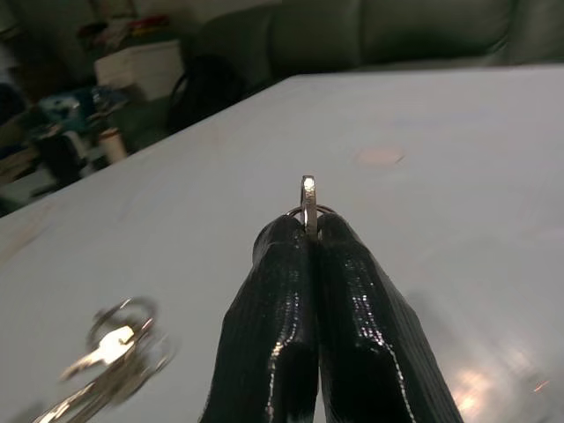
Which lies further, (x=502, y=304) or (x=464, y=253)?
(x=464, y=253)

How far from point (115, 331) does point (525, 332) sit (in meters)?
0.228

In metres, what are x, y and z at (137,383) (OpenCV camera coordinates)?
(-0.074, 0.094, 0.188)

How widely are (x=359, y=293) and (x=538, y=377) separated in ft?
0.480

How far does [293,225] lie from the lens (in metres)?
0.084

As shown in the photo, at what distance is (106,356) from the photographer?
20.7 cm

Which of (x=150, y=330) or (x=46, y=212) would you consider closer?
(x=150, y=330)

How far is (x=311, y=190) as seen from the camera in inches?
4.09

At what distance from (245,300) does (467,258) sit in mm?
206

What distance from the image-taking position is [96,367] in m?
0.202

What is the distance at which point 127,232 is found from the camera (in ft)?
1.124

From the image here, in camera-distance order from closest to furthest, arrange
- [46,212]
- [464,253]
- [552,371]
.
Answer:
[552,371]
[464,253]
[46,212]

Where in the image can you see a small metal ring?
(309, 199)

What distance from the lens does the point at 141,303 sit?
24.3cm

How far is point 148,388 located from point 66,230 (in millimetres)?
248

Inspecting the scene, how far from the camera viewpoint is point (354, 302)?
0.204 ft

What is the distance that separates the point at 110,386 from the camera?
0.189 meters

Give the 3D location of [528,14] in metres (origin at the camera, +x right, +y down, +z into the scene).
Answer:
(0.775, -0.591, 1.118)
